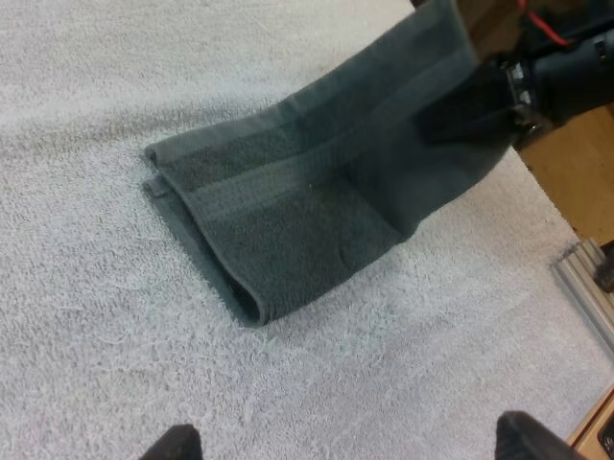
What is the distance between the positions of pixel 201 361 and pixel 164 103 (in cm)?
18.4

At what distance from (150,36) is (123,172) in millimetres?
120

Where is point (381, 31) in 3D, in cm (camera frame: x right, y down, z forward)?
(6.3, -21.5, 60.4)

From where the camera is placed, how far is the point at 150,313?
340 millimetres

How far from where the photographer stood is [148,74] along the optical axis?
16.24 inches

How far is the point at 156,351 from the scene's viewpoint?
33.3 cm

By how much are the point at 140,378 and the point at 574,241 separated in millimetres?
494

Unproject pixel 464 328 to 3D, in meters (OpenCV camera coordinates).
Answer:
(0.120, 0.073, 0.483)

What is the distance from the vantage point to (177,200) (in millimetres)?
370

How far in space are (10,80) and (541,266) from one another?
483 mm

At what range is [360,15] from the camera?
59.1 centimetres

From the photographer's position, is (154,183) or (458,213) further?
(458,213)

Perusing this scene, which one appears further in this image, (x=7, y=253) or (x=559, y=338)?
(x=559, y=338)

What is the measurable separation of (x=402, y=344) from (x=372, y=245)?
7.7cm

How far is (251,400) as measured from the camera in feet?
1.155

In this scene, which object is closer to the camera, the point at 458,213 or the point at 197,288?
the point at 197,288

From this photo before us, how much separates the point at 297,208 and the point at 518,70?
169 mm

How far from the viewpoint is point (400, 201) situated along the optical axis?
1.410 feet

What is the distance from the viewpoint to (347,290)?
0.430 metres

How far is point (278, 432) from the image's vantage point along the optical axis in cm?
35.3

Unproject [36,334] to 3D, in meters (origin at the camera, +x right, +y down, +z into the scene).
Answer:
(-0.145, 0.049, 0.302)
